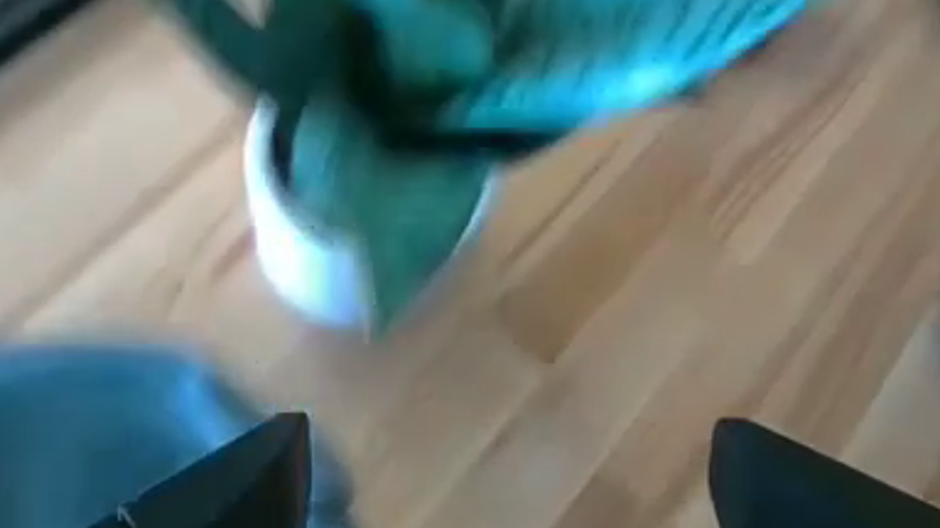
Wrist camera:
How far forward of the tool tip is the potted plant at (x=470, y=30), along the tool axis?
~102 mm.
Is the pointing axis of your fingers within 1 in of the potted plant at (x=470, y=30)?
No.
